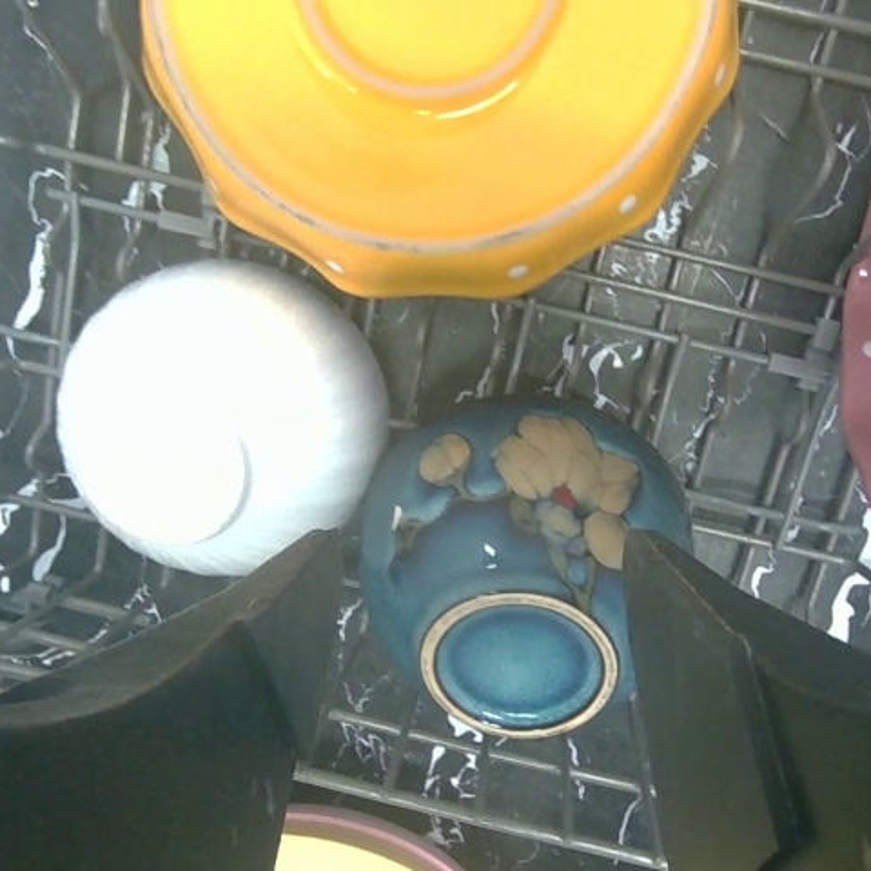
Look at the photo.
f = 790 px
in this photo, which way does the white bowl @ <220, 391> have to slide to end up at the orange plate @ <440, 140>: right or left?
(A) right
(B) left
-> (A) right
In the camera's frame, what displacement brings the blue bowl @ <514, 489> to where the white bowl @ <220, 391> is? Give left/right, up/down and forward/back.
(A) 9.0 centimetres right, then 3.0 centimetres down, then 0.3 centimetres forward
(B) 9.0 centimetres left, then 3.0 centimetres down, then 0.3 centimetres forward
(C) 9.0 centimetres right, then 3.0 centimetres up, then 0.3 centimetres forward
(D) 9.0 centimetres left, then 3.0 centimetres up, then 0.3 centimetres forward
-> (D) 9.0 centimetres left, then 3.0 centimetres up, then 0.3 centimetres forward
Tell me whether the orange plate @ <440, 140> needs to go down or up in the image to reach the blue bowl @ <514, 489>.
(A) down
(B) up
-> (A) down
